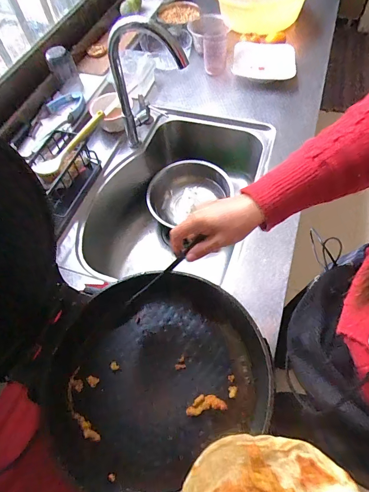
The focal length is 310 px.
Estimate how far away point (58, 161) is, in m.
0.681
